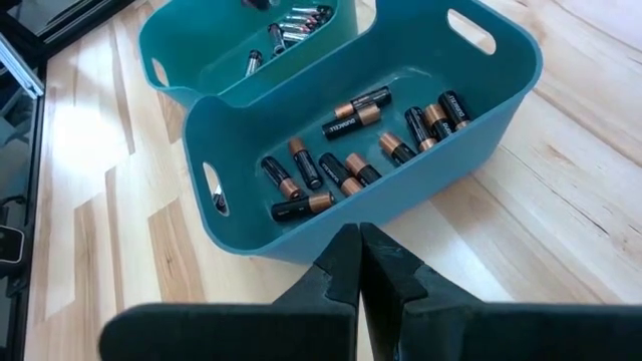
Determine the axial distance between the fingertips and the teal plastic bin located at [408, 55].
199 millimeters
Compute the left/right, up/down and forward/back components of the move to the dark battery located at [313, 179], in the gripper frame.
Left by 19 millimeters, then down by 31 millimeters, then forward by 143 millimeters
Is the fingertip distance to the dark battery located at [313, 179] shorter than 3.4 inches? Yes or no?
No
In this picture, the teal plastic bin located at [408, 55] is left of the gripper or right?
Right
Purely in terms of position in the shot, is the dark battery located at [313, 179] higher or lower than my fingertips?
Higher
